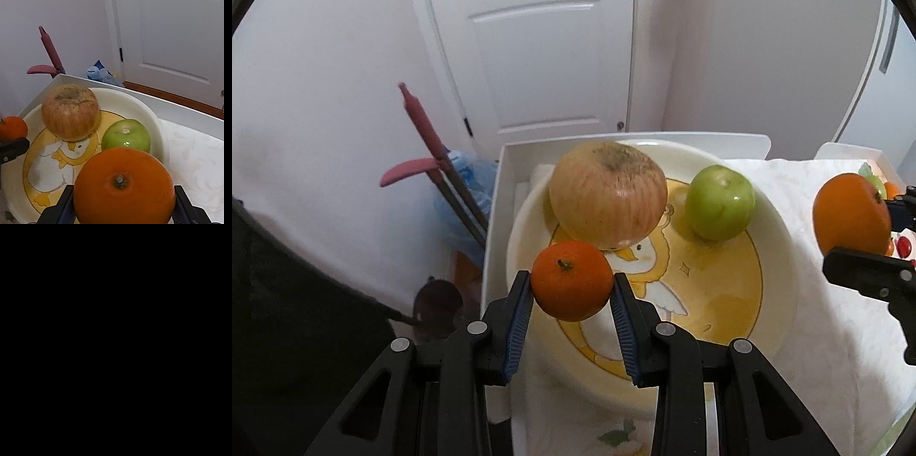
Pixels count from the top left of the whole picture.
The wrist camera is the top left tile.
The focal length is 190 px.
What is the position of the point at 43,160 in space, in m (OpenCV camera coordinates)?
(-0.089, 0.061, 0.233)

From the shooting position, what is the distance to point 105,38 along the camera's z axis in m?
1.198

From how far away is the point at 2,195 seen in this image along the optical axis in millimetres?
207

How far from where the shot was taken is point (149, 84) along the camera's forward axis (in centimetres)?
138.7

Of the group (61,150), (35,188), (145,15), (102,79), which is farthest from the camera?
(145,15)

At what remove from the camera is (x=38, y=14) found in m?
0.703

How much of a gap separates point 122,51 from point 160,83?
344mm

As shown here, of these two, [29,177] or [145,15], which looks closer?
[29,177]

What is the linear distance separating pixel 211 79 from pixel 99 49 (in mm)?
714

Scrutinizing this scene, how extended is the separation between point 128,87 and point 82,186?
1370mm

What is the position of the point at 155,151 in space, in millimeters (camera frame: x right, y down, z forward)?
(47, 42, 203)

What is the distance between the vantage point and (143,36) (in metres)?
1.120

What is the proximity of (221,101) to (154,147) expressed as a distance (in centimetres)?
115.4

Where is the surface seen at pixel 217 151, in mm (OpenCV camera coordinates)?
(129, 45, 211)

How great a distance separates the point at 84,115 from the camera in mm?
210

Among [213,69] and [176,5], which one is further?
[213,69]

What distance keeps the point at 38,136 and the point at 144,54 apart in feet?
3.564

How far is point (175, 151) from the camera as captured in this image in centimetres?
22.2

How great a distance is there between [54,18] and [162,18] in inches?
22.55

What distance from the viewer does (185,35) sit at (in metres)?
0.973

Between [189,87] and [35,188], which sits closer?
[35,188]

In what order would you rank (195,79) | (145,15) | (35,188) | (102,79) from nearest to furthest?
(35,188) → (102,79) → (145,15) → (195,79)

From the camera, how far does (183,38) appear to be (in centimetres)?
99.4
